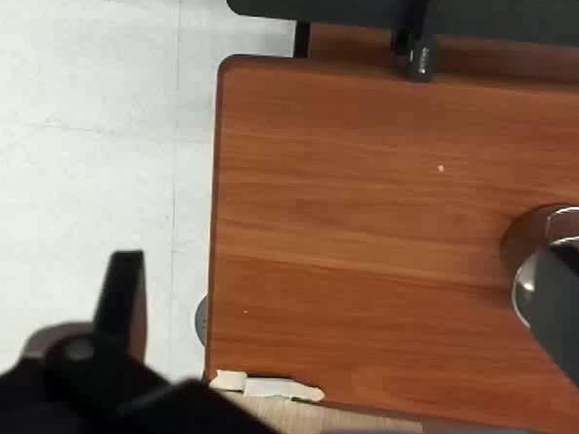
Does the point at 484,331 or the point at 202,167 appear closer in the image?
the point at 484,331

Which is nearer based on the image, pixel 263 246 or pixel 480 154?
pixel 480 154

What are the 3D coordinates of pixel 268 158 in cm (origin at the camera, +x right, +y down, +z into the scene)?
(-1.9, -5.2, 63.1)

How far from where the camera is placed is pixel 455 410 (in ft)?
2.405

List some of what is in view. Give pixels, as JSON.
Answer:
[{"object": "cup", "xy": [534, 235]}]

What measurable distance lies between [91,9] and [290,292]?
2.799 ft

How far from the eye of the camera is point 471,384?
2.350 feet

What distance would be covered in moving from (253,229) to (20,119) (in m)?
0.938

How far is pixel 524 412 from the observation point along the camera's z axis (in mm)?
728

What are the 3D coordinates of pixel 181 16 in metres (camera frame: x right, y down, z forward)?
(-0.200, -0.372, 1.299)

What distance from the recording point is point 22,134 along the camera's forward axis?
143.0 cm

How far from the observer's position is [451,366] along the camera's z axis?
0.709 metres

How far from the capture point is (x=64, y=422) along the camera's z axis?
10.1 centimetres

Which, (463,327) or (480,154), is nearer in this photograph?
(480,154)

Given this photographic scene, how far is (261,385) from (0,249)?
1.042 metres

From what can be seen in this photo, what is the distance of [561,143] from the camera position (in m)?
0.606

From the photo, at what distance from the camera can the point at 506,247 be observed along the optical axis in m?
0.638

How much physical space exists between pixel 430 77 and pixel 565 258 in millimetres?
451
